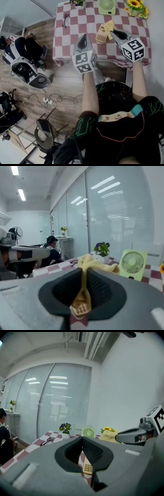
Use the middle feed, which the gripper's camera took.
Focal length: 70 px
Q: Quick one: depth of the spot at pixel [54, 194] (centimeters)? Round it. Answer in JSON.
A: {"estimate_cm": 286}
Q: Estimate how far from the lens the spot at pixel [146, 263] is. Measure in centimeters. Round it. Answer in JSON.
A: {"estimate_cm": 25}
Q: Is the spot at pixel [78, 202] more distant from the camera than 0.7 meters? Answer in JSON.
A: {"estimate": true}
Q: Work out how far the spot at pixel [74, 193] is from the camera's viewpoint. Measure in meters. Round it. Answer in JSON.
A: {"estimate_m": 1.48}
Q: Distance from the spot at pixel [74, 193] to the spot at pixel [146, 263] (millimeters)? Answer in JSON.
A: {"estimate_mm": 2023}
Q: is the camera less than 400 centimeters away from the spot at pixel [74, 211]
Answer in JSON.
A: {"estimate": true}
